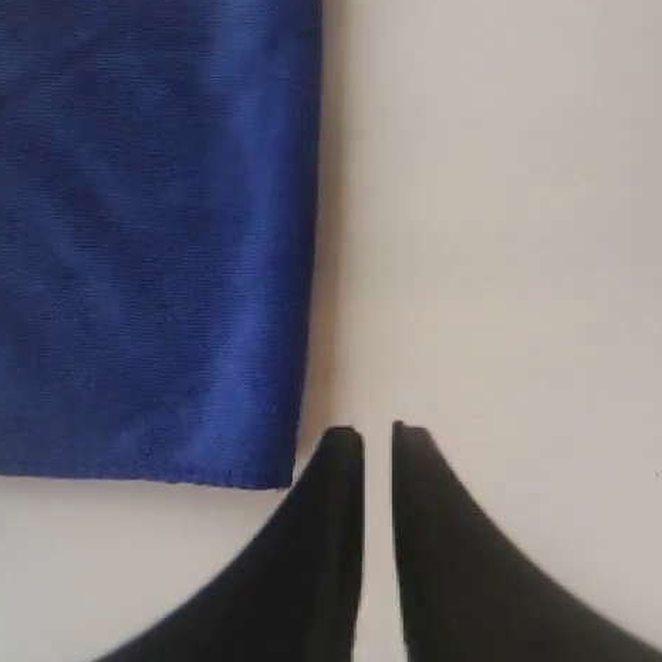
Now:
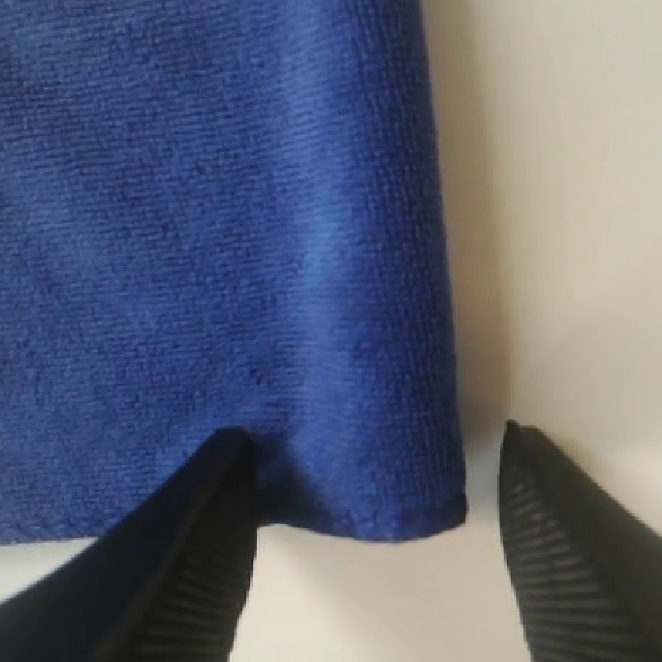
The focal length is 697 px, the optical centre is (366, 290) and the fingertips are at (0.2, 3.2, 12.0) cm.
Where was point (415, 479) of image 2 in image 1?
[271, 456]
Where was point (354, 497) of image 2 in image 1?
[235, 463]
